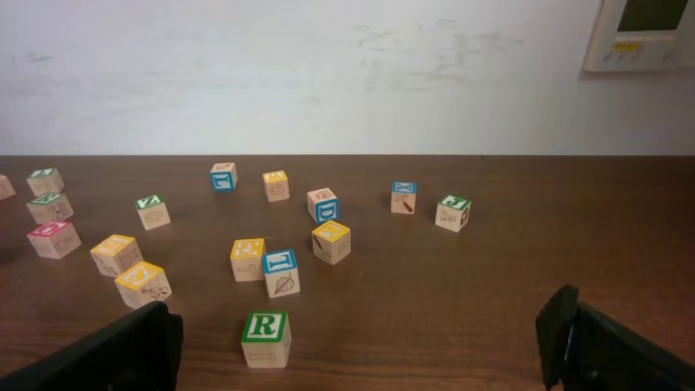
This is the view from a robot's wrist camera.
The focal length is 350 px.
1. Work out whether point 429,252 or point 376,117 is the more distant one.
Point 376,117, I'd say.
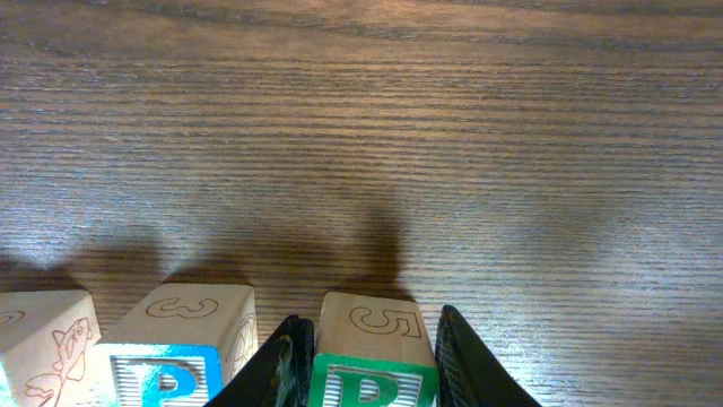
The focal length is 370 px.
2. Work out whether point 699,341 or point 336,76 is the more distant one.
Point 699,341, I'd say.
